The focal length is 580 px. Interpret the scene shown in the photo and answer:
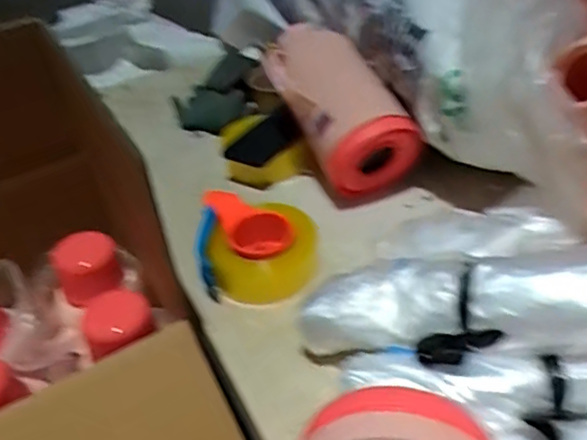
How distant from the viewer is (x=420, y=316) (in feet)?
1.701

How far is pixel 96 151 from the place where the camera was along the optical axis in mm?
949

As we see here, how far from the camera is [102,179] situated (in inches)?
40.63

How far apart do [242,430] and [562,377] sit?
0.967 ft

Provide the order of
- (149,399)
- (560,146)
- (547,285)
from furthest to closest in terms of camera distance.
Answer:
(560,146) → (149,399) → (547,285)

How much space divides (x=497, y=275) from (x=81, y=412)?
1.272 ft

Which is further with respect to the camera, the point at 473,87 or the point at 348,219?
the point at 348,219

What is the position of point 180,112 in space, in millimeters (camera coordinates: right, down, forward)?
(-179, -170, 914)

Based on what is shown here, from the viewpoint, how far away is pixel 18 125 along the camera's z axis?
0.810 metres

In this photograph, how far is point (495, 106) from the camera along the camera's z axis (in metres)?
0.648

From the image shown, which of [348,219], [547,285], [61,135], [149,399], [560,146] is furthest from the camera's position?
[61,135]

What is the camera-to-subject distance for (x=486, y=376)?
19.03 inches

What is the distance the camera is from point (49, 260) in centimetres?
71.8

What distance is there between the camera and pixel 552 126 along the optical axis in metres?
0.596

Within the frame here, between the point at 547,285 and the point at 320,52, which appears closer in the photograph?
the point at 547,285

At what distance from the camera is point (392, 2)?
737 mm

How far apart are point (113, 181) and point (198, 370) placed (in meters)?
0.597

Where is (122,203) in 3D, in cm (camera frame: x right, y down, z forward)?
(-33.1, -3.2, 112.1)

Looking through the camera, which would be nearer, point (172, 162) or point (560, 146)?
point (560, 146)

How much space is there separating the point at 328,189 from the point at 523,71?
31.3 cm

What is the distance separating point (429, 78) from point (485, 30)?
0.097 meters

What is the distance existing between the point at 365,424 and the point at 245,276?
0.358m

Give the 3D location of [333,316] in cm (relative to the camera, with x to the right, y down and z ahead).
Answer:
(3.7, 9.1, 54.4)
